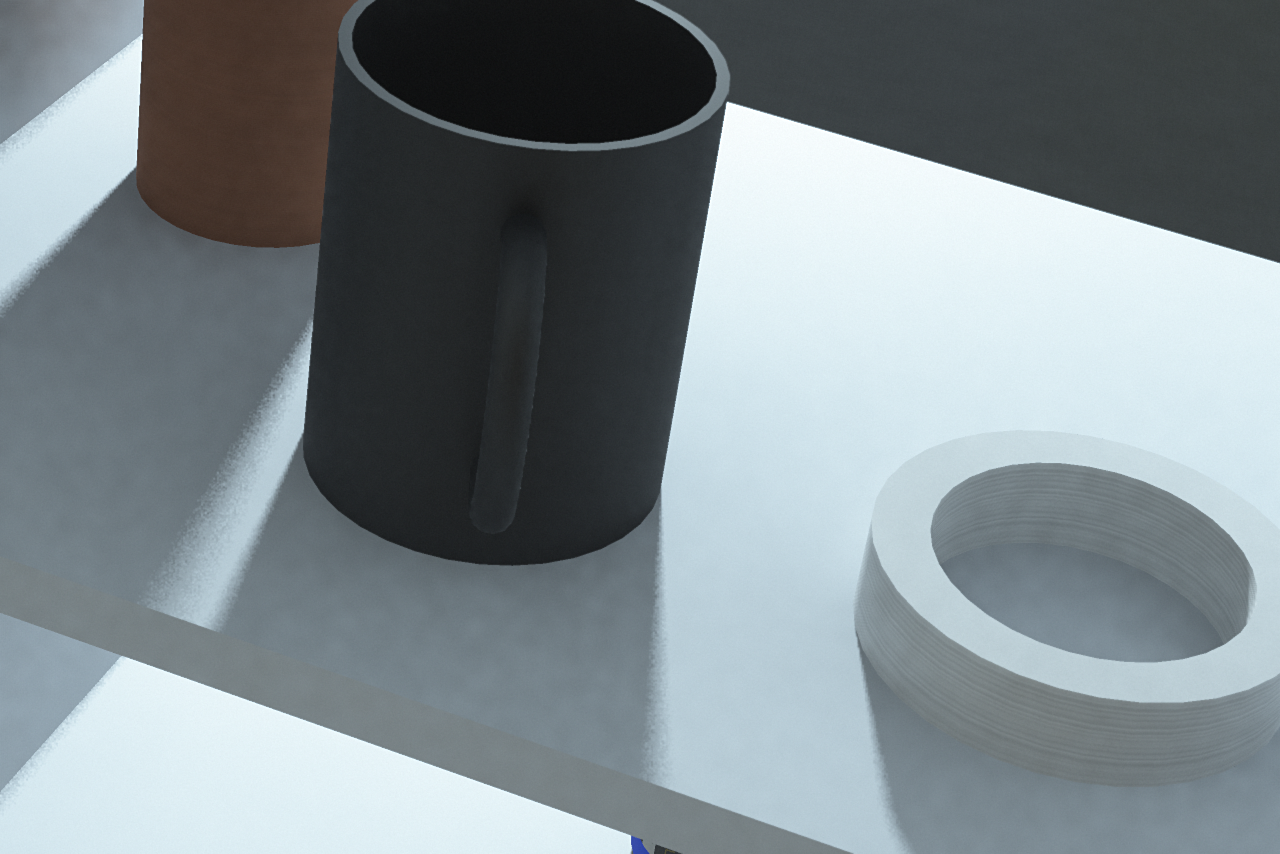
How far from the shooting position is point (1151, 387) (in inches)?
30.67

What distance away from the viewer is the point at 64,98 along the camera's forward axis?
829 mm

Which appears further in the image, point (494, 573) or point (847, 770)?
point (494, 573)

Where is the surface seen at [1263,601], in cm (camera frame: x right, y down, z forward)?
(14.2, 4.0, 66.1)

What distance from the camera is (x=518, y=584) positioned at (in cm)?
66.8

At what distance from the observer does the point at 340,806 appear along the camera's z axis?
0.958m

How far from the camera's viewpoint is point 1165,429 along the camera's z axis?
30.02 inches

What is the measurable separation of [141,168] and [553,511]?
18.7 centimetres

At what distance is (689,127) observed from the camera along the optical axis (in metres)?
0.630

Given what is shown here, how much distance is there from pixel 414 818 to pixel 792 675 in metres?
0.331

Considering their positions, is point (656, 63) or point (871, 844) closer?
point (871, 844)

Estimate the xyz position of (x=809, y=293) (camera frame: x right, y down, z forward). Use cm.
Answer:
(4.6, -3.7, 79.6)

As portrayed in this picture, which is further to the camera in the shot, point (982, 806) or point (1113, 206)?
point (1113, 206)

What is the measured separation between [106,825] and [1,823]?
33 millimetres

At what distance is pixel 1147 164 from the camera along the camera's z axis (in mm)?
2851

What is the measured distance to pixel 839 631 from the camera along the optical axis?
0.670 metres

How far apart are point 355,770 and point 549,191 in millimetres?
399
